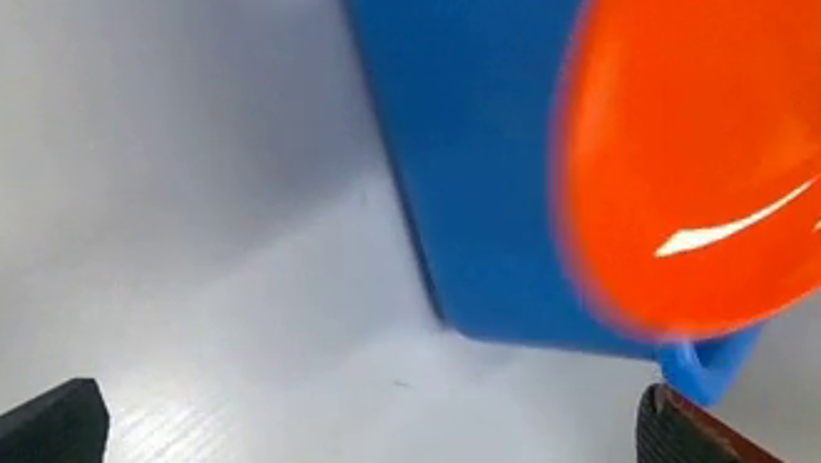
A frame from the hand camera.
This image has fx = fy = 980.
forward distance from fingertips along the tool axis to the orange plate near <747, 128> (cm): 9
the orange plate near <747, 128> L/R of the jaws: right
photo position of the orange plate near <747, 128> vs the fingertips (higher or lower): higher
